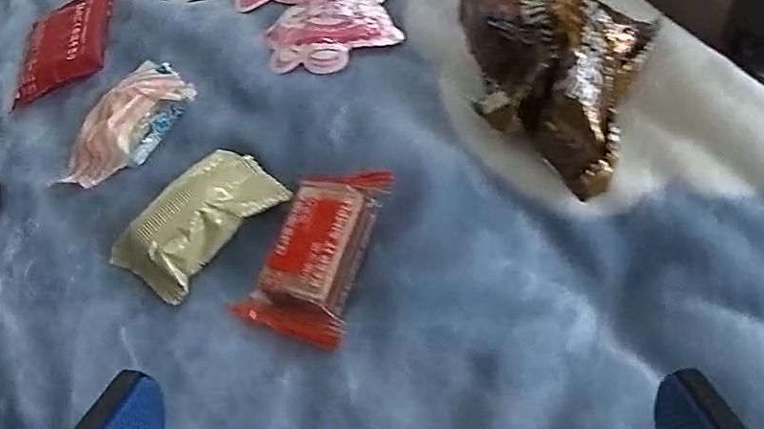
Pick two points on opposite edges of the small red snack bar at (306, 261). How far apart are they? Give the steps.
Real size ≈ 5.4 cm
Opposite edges: (283, 333), (334, 177)
Apparent size = √((334 - 283)² + (333 - 177)²) = 164 px
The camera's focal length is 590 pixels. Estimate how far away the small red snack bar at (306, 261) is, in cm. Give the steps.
Distance from the camera = focal length × real size / apparent size = 590 × 5.4 / 164 = 19.4 cm
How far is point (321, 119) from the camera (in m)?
0.220
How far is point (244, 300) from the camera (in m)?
0.184
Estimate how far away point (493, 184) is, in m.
0.201
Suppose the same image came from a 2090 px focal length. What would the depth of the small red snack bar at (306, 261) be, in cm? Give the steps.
Distance from the camera = focal length × real size / apparent size = 2090 × 5.4 / 164 = 68.8 cm
